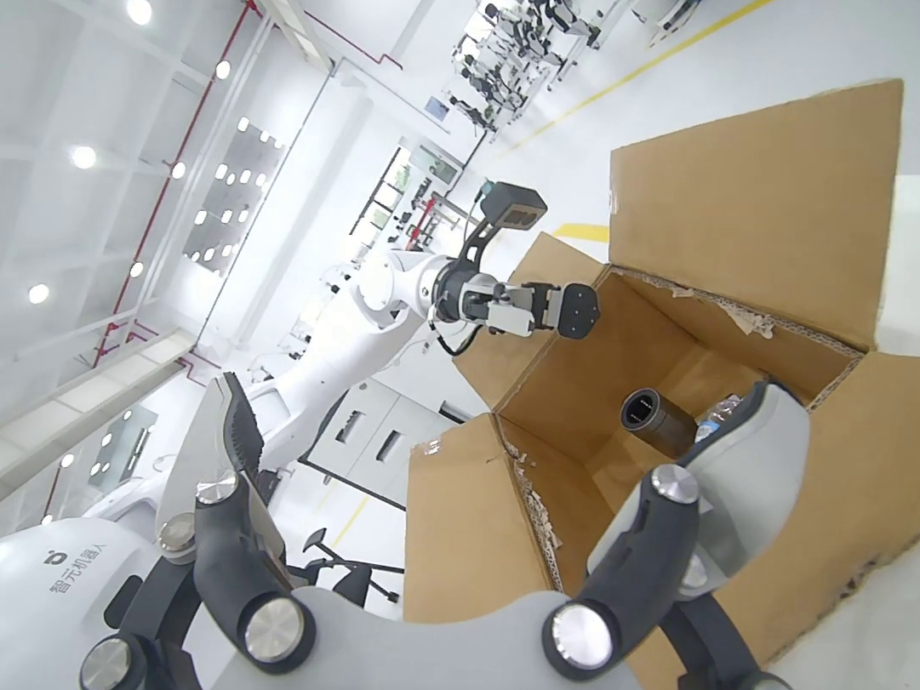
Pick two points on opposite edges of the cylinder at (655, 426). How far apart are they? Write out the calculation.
Real size ≈ 5.0 cm
Opposite edges: (645, 442), (672, 402)
Size in pixels = √((672 - 645)² + (442 - 402)²) = 48 px
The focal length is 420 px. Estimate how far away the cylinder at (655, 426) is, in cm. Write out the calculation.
Depth = focal length · real size / size in pixels = 420 · 5.0 / 48 = 43.8 cm
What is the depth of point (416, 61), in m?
5.063
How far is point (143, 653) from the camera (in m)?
0.067
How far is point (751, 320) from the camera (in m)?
0.275
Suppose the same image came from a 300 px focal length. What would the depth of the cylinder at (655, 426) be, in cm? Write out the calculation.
Depth = focal length · real size / size in pixels = 300 · 5.0 / 48 = 31.2 cm
